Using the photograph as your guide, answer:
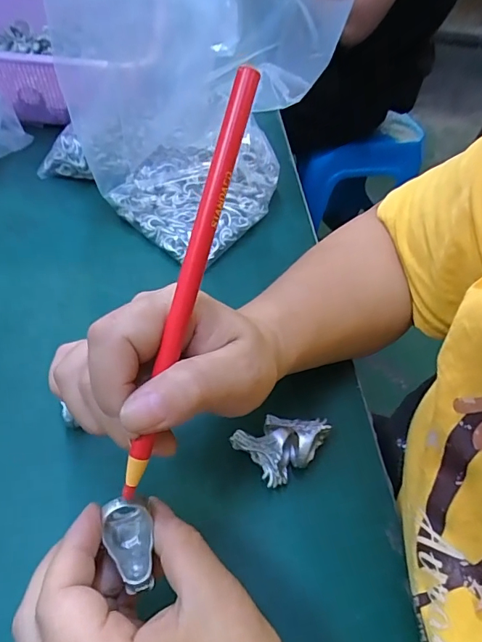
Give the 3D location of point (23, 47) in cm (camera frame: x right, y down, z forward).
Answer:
(-26.6, -33.1, 54.1)

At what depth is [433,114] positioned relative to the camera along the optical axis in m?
1.763

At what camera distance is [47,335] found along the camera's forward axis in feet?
1.048

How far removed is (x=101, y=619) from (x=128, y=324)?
0.101 meters

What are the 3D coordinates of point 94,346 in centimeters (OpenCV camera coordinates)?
(-5.5, 1.0, 16.3)

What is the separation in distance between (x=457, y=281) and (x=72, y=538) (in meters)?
0.248

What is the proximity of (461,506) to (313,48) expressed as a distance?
0.976ft

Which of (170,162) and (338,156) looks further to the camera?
(338,156)

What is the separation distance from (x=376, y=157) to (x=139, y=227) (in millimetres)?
776

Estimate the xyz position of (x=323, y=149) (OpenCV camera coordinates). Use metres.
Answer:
(0.166, -0.352, 0.959)

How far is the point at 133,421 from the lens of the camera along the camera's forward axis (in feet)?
0.522

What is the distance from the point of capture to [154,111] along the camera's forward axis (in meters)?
0.434

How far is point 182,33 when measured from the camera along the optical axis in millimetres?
322

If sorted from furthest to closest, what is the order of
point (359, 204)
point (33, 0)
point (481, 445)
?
point (359, 204), point (33, 0), point (481, 445)

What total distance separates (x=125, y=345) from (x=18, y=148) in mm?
401

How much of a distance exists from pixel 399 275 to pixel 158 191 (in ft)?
0.727

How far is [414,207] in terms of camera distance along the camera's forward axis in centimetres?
30.3

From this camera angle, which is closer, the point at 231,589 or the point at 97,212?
the point at 231,589

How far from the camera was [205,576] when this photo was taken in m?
0.168

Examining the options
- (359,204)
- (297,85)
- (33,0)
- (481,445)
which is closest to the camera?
(481,445)

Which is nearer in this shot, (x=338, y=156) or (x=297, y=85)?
(x=297, y=85)

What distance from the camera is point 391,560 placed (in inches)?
9.98

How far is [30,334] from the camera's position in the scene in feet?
1.048
